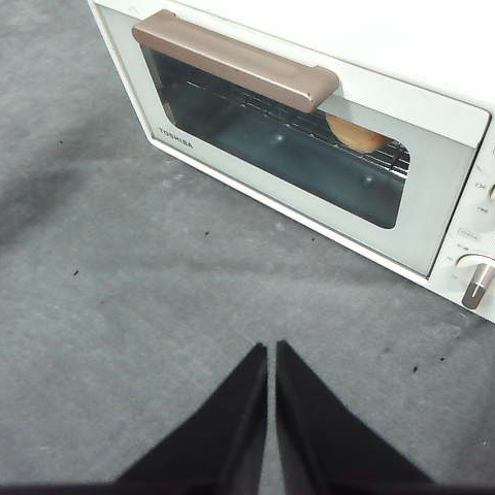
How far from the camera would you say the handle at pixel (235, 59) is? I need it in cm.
26.9
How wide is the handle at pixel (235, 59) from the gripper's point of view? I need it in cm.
2.5
